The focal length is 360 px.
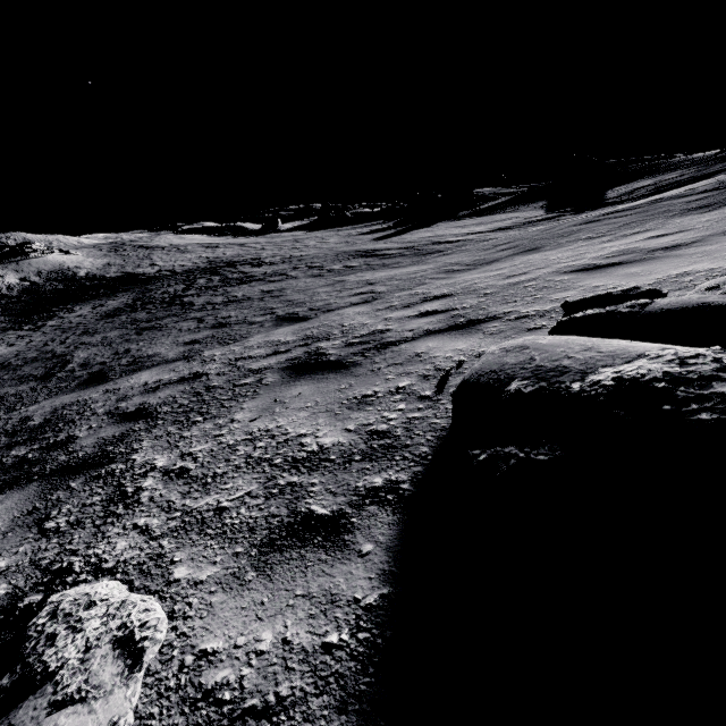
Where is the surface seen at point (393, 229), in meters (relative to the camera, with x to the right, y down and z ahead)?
(3.05, -13.53, 36.84)

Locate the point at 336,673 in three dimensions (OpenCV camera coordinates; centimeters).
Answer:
(-8, 91, 106)

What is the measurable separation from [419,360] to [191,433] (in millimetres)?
2306

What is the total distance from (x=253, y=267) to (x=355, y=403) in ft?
71.2

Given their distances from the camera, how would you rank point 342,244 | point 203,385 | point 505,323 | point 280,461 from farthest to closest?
point 342,244
point 203,385
point 505,323
point 280,461

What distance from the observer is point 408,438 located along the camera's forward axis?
2.18 metres

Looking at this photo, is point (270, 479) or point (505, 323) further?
point (505, 323)

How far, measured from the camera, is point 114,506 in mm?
2539

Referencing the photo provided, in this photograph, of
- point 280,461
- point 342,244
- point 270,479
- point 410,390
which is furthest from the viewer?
point 342,244

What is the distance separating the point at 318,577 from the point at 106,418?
15.8 feet

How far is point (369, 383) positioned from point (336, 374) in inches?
26.3

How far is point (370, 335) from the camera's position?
16.6 feet

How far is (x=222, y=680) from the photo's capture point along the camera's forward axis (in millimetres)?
1148

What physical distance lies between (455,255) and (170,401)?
955cm

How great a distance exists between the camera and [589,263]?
17.9 feet

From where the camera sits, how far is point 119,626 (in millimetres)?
1363

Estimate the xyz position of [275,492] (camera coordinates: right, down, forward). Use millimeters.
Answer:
(-501, 741, 2070)

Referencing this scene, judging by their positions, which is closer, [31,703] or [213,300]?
[31,703]

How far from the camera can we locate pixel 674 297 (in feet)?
7.91

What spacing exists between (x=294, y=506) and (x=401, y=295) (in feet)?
20.5

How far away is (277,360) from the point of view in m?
5.15

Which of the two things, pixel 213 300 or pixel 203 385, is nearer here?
pixel 203 385

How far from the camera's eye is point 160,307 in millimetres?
14859
